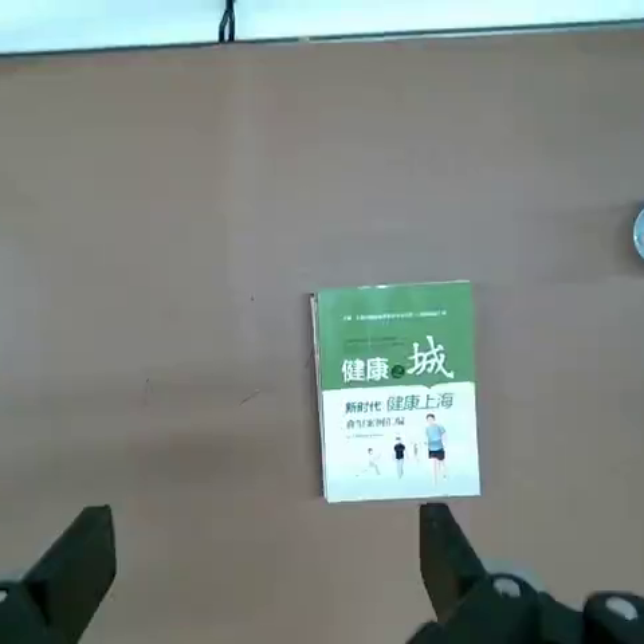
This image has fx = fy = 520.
how far sideways is the book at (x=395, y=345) from the tool tip
Answer: Right: 114 millimetres.
Approach-axis distance from fingertips to the book, please.
Answer: 427 millimetres.
